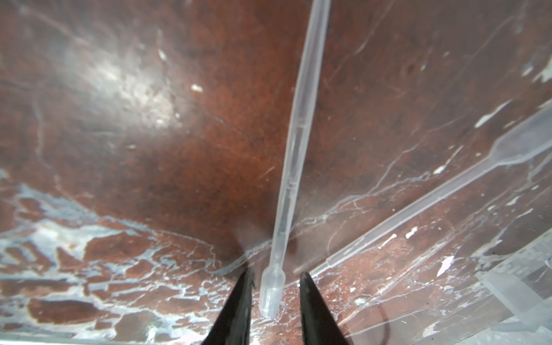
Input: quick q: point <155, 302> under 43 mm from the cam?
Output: No.
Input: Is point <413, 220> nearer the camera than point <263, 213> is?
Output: No.
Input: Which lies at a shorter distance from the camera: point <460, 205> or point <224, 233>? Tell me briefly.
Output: Looking at point <460, 205> and point <224, 233>, the camera sits closer to point <224, 233>.
